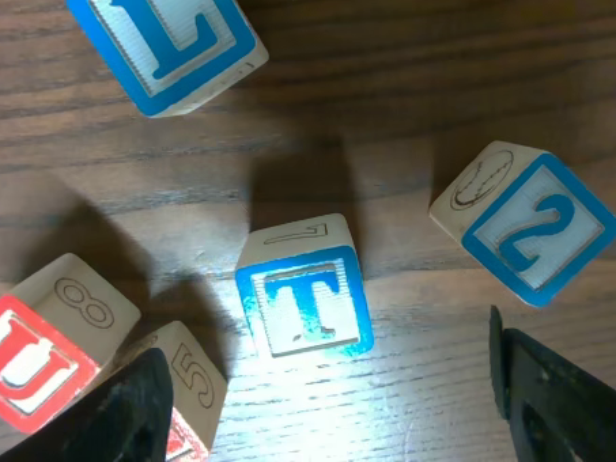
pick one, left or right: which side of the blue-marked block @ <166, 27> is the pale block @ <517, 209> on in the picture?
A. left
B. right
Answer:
B. right
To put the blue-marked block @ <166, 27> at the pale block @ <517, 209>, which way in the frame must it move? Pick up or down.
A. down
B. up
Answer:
A. down
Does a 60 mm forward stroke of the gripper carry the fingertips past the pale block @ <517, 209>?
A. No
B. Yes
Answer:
B. Yes
